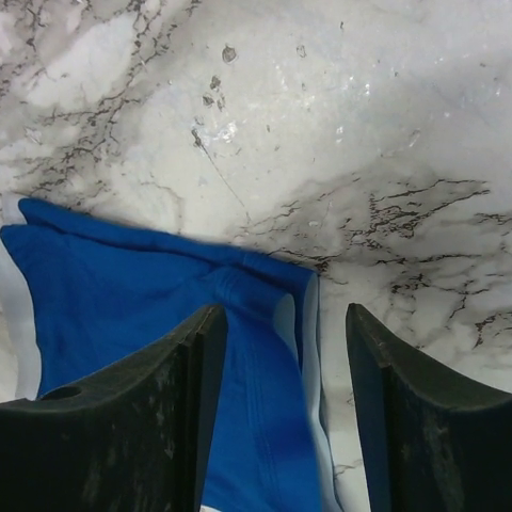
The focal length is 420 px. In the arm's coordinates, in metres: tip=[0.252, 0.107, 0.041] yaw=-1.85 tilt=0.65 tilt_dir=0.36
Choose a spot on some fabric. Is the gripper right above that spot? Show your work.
Fabric: at (93, 288)
Going straight down, the gripper lands at: (311, 288)
Gap right in the image ≈ -0.123 m
Gap up in the image ≈ -0.019 m
Image right, in the arm's axes = (cos(yaw), sin(yaw)) = (cos(-1.85), sin(-1.85)) = (-0.276, -0.961)
Image up, in the arm's axes = (-sin(yaw), cos(yaw)) = (0.961, -0.276)
Move = gap right * image right + gap up * image up = -0.123 * (-0.276, -0.961) + (-0.019) * (0.961, -0.276) = (0.016, 0.123) m
New position = tip + move = (0.252, 0.107) + (0.016, 0.123) = (0.268, 0.230) m
Length of the move = sqrt(0.016^2 + 0.123^2) = 0.124 m
Lined up (within 0.02 m)? 0.124 >= 0.02, so no
